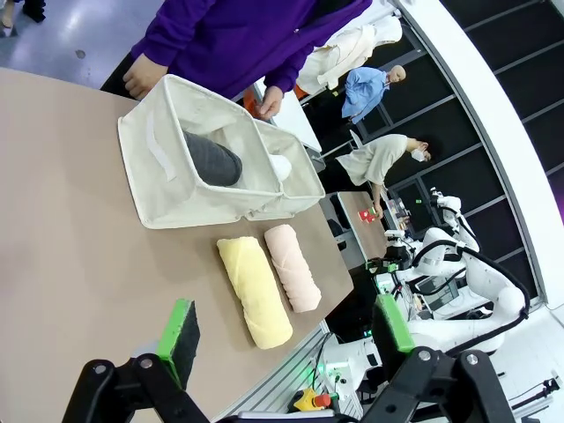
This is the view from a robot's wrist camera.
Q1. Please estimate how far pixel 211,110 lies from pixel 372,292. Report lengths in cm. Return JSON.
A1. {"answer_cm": 175.5}

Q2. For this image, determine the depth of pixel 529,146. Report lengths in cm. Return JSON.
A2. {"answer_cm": 289.3}

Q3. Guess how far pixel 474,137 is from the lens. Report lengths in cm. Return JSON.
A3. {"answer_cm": 337.3}

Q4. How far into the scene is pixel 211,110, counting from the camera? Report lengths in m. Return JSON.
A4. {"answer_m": 0.621}

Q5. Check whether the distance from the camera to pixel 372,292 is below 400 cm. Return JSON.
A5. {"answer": true}

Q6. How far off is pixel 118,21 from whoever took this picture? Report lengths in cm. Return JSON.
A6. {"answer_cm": 188.0}

